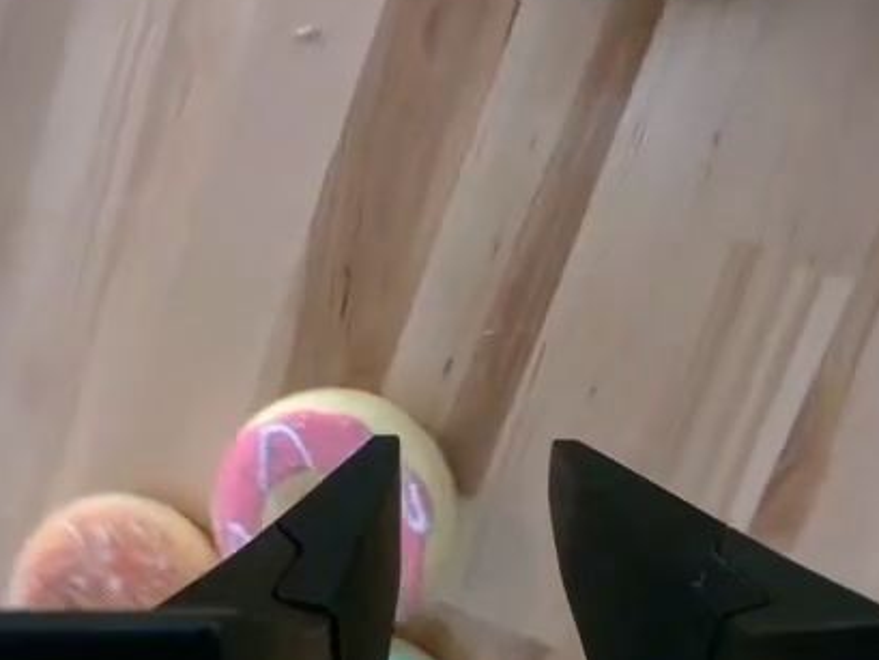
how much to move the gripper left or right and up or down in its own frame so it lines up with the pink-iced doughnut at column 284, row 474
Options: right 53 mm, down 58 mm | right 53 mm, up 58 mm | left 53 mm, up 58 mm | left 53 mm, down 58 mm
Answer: left 53 mm, down 58 mm
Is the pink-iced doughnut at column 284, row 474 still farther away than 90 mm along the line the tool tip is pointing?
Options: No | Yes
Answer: Yes
